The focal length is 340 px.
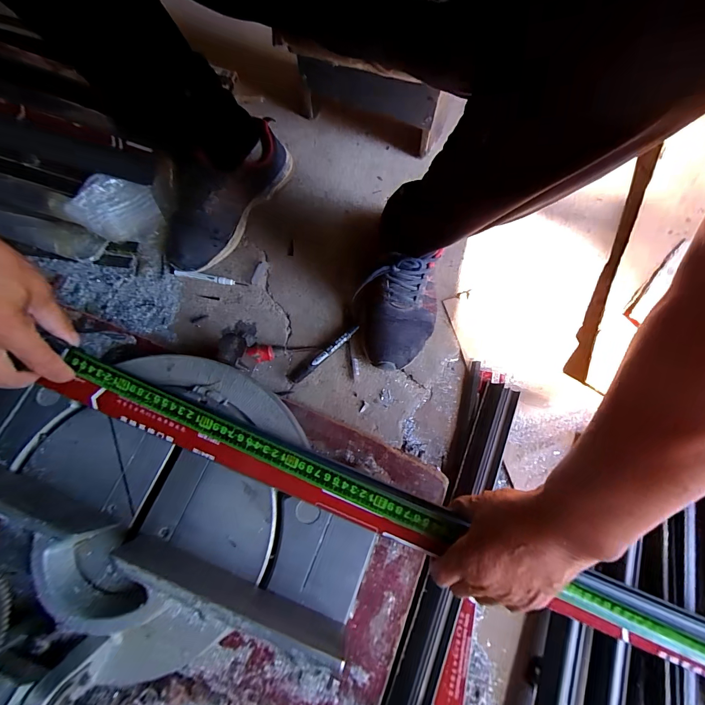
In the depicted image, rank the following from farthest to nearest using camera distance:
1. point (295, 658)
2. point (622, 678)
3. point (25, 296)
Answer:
point (622, 678), point (25, 296), point (295, 658)

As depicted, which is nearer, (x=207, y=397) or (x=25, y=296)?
(x=25, y=296)

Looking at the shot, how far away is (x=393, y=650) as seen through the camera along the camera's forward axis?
401 millimetres

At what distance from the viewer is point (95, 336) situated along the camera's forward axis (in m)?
0.487

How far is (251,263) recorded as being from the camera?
0.583 metres

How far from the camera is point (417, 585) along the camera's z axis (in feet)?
1.406

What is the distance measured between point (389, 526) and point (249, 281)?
1.392 feet

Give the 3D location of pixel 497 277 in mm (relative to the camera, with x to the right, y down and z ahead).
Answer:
(251, -129, 594)

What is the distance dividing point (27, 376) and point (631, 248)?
33.67 inches

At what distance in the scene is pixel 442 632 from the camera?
0.412 metres

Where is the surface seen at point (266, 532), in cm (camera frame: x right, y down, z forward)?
(-9.1, 19.1, 36.4)

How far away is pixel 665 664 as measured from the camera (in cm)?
40.3

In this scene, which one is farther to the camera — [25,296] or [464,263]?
[464,263]

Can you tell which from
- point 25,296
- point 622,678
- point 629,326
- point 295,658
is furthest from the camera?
point 629,326

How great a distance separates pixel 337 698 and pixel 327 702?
11 millimetres

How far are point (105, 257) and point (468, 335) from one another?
0.612 m

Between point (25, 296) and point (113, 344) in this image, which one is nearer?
point (25, 296)

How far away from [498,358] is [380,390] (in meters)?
0.194

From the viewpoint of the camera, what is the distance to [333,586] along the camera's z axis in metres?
0.353

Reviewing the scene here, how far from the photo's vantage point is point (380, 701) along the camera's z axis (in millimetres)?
387

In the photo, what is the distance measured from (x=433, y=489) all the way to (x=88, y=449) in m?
0.410

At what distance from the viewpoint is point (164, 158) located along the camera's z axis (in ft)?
1.809

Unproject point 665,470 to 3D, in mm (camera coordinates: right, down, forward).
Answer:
(197, 75, 216)
